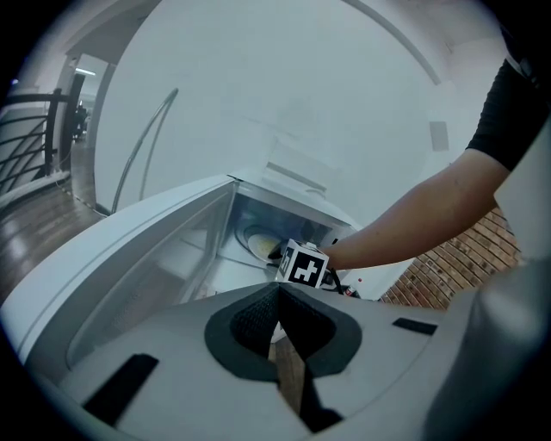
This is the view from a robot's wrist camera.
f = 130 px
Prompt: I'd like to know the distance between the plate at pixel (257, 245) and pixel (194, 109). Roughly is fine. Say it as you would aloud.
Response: Six hundred seventy-two millimetres.

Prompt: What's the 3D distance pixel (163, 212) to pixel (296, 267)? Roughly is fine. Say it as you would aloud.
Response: One hundred eighty-nine millimetres.

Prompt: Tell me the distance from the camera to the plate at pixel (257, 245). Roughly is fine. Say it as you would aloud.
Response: Four hundred thirty-one millimetres.

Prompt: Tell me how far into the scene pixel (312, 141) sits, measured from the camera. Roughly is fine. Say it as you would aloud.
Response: Five hundred thirty-two millimetres.

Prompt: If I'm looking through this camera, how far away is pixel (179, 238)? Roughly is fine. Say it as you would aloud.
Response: One hundred twenty-one millimetres.

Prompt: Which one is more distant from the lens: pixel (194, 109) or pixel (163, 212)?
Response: Pixel (194, 109).

